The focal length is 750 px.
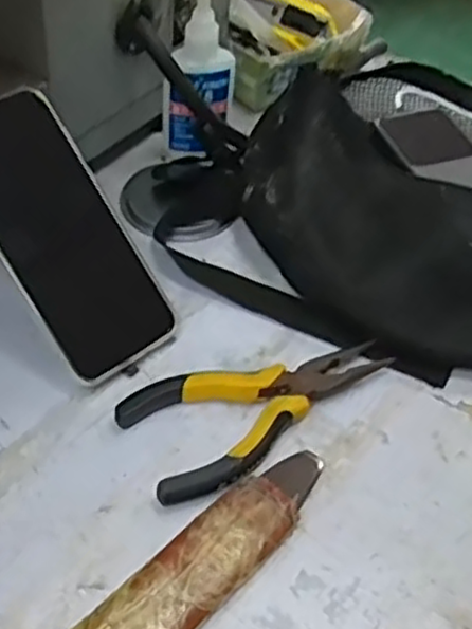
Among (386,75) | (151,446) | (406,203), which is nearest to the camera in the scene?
(151,446)

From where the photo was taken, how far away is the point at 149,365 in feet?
1.442

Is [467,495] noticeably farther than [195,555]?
Yes

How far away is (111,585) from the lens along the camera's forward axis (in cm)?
34.1

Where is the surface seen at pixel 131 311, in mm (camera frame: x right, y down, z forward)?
(-61, -1, 437)

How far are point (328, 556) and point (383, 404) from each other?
0.104 meters

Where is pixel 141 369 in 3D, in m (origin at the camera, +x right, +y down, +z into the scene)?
(-0.055, 0.032, 0.437)

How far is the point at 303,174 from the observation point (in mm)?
484

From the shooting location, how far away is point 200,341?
1.494 feet

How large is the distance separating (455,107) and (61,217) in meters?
0.322

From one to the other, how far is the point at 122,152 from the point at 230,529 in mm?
310

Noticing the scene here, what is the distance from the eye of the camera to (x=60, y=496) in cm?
37.6

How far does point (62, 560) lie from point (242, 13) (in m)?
0.454

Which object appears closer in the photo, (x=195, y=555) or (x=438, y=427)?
(x=195, y=555)

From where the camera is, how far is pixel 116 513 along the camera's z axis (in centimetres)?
37.1

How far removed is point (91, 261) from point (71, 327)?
42mm

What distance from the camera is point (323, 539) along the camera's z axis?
37.3cm

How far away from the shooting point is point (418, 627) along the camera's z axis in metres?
0.349

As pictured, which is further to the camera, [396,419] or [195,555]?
[396,419]

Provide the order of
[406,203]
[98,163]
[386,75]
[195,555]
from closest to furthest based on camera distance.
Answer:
[195,555] → [406,203] → [98,163] → [386,75]

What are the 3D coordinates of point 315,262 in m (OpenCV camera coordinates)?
(0.046, -0.029, 0.463)

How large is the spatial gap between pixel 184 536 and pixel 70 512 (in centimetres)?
6.5

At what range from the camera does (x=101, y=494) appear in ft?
1.243
